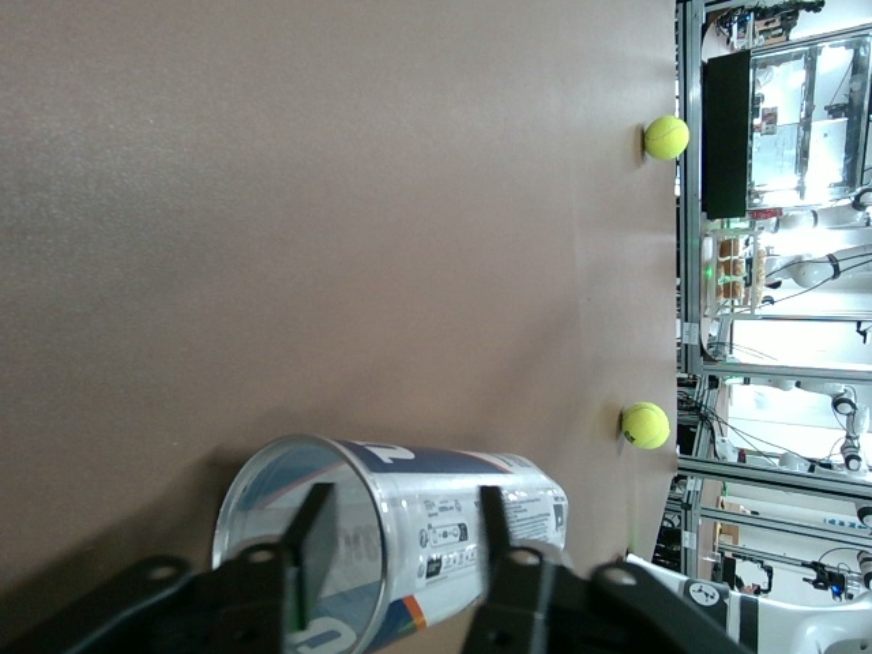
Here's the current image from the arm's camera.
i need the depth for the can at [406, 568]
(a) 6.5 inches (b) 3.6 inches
(a)

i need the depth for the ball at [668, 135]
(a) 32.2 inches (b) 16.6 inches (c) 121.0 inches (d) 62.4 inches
(a)

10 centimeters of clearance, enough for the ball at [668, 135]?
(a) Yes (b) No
(a)

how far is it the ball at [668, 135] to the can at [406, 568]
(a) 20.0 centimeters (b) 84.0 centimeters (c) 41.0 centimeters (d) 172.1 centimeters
(b)

